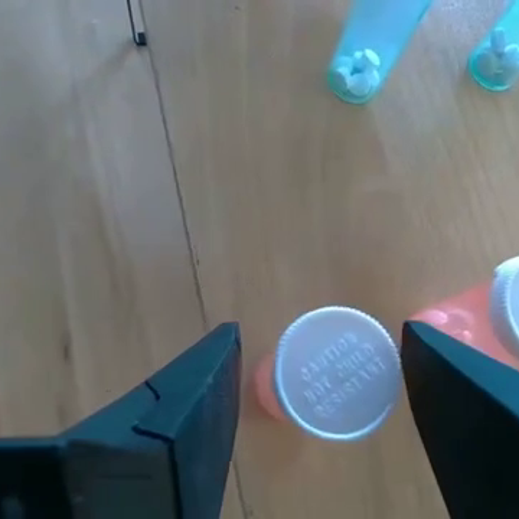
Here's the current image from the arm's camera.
Q: How wide should I open the fingers to get around the white cap at column 338, row 376?
A: Something like 2.6 cm.
